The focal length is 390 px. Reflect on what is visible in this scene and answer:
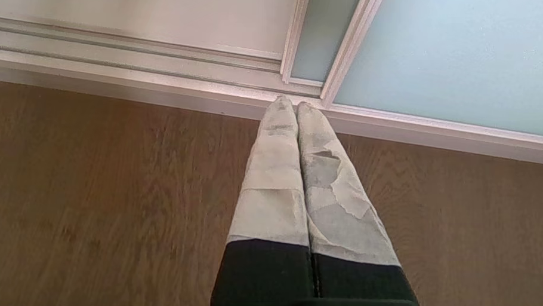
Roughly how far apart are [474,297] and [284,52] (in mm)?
530

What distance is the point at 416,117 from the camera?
0.690 meters

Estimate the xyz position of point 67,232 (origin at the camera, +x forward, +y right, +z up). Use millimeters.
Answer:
(634, -343, -133)

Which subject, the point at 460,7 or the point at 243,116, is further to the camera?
the point at 243,116

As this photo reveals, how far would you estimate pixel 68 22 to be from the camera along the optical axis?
0.692 meters

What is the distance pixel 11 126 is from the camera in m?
0.684

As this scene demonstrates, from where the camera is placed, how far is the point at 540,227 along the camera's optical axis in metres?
0.740

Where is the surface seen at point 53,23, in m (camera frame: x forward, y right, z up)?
(0.688, -0.408, 0.243)

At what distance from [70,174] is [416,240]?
0.626 meters

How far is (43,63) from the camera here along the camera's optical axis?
0.664 meters

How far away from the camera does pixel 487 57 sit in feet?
1.705

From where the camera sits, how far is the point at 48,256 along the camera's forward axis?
2.030ft

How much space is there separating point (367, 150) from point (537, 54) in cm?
31.6

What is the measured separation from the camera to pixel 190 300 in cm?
62.2

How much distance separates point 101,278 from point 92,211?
0.370ft

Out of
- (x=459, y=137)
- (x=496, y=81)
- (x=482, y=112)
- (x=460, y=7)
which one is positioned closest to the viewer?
(x=460, y=7)

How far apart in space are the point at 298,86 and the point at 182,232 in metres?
0.326

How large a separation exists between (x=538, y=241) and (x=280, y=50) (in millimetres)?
596

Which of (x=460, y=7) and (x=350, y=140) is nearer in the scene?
(x=460, y=7)

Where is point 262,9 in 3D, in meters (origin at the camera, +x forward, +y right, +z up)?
(0.742, -0.017, 0.281)

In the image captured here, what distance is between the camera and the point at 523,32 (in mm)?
473

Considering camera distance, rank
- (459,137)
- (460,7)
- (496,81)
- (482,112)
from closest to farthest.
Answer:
(460,7), (496,81), (482,112), (459,137)
